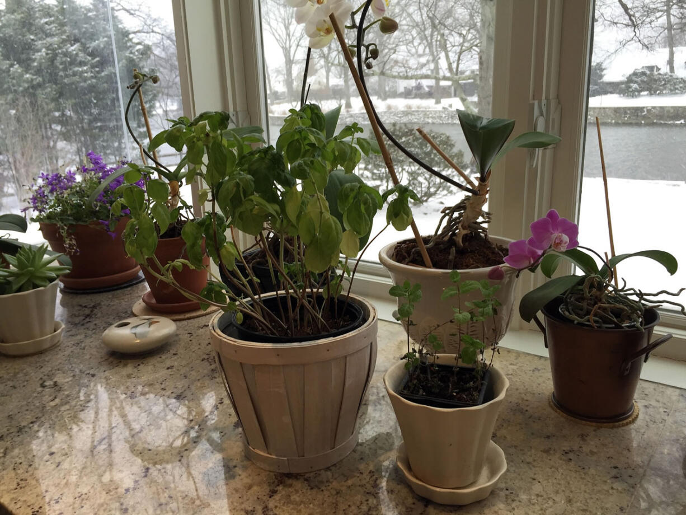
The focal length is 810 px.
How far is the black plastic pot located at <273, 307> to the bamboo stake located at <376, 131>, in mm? 282 millimeters
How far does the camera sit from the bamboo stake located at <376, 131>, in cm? 98.4 centimeters
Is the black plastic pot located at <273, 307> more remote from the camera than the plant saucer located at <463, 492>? yes
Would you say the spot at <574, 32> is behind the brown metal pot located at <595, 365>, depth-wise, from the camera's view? yes
